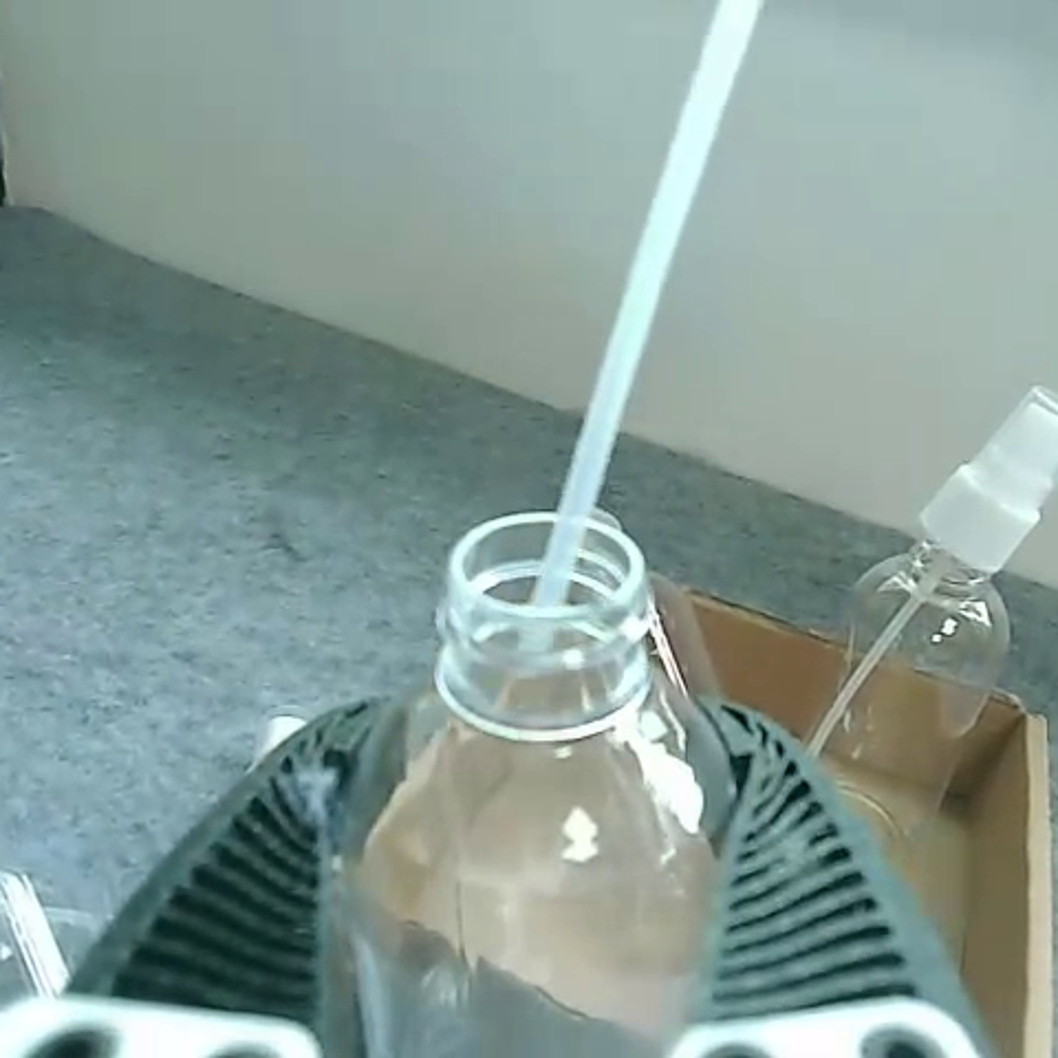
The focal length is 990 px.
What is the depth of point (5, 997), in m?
0.214
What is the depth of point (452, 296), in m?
0.546
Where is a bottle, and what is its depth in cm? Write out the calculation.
Position in the image: (541, 805)
Opposite edges: (351, 785), (730, 785)
Size in the image = 730 - 351 = 379 px
Physical size ≈ 4.0 cm
Distance = focal length · physical size / size in the image = 990 · 4.0 / 379 = 10.4 cm
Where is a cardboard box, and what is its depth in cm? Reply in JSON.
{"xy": [981, 880], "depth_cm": 28.1}
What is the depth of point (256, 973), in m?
0.083
